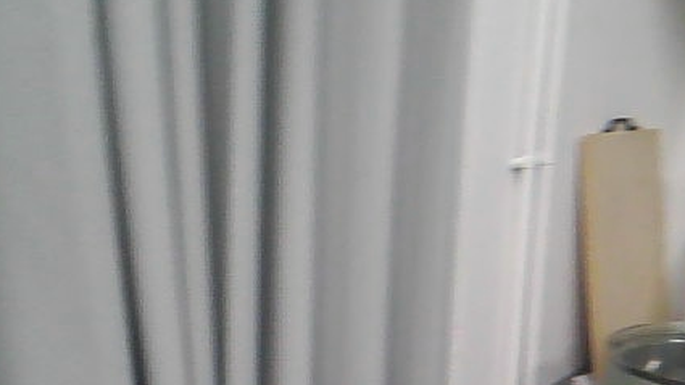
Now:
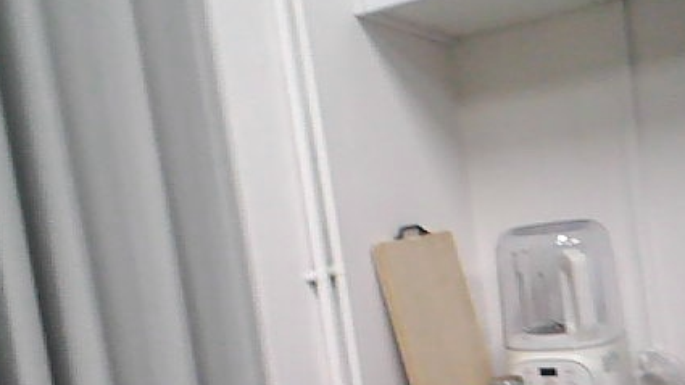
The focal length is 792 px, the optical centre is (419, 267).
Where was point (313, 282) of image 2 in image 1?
[518, 169]
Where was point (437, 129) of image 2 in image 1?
[669, 7]
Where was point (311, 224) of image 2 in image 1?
[527, 100]
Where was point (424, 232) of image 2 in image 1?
[634, 127]
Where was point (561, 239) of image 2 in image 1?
out of view
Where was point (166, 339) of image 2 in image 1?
[369, 206]
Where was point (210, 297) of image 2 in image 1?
[415, 167]
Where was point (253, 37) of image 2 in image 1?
out of view
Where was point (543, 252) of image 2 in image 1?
out of view
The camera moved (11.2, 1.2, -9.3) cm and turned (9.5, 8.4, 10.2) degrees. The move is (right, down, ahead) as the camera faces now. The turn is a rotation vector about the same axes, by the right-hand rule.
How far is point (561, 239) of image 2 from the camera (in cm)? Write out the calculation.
Match in image 1: out of view, so can't triangulate
Depth by eye ≈ 133.0 cm
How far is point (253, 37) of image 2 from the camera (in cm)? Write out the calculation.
Match in image 1: out of view, so can't triangulate
Depth by eye ≈ 105.0 cm
